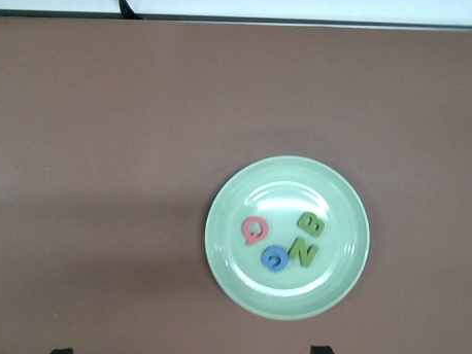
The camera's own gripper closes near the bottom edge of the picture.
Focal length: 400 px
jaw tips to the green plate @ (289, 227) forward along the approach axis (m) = 0.336
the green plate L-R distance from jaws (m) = 0.101 to the right
